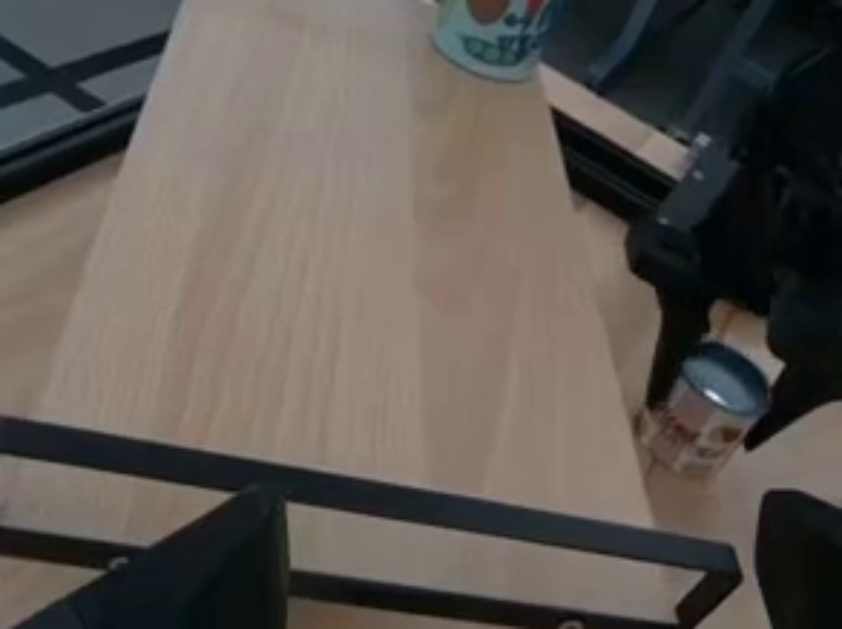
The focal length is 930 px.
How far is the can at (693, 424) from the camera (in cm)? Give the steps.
Real span ≈ 7.9 cm
Edge pixels: (663, 463), (746, 360)
Span in the image = √((746 − 663)² + (463 − 360)²) = 132 px
Depth = focal length × real span / span in the image = 930 × 7.9 / 132 = 55.7 cm
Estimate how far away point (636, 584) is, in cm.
29.2
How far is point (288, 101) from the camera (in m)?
0.426
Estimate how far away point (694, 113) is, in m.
2.884
